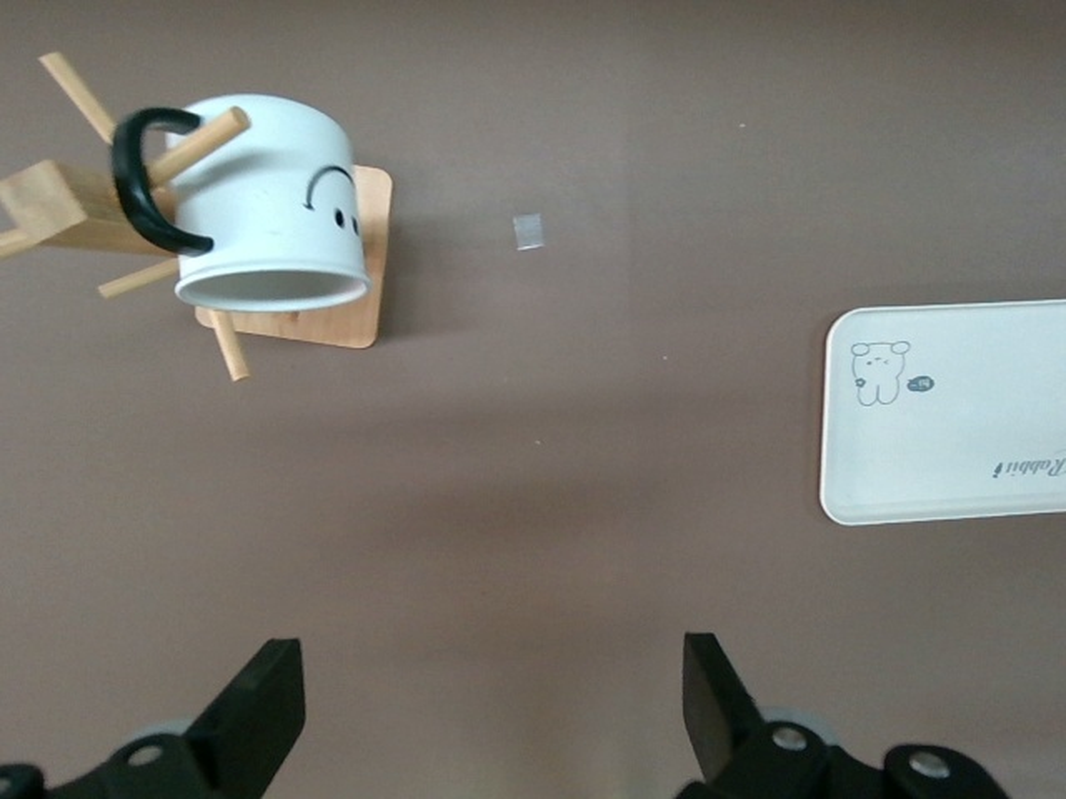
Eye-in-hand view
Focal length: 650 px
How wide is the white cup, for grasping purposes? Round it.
~10 cm.
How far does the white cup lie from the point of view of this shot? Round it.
~29 cm.
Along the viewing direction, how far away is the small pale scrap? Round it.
~59 cm.
